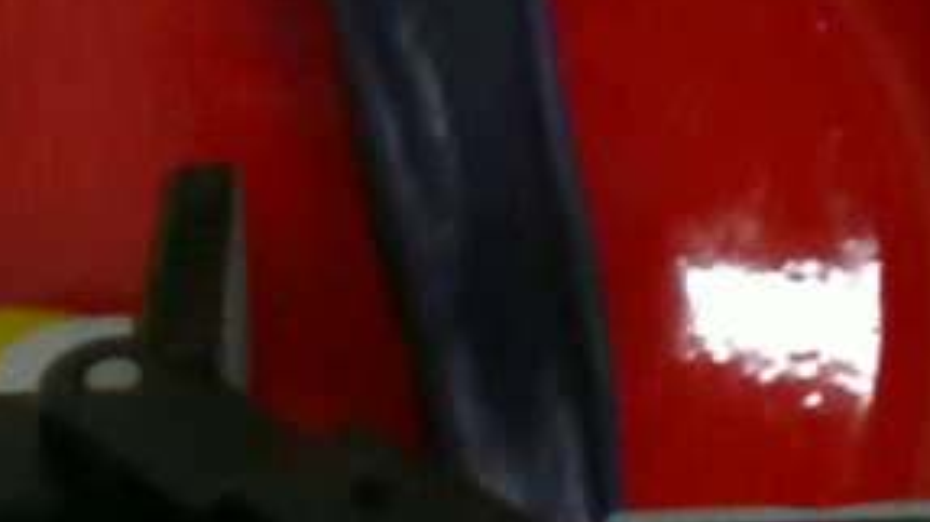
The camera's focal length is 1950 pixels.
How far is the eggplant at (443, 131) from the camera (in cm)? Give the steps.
Actual size ≈ 3.1 cm
Edges: (362, 151), (561, 104)
Size in the image = √((561 - 362)² + (151 - 104)²) = 204 px
Distance from the camera = focal length · actual size / size in the image = 1950 · 3.1 / 204 = 29.6 cm
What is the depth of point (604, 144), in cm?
32.4
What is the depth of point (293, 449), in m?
0.123
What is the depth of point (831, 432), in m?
0.318
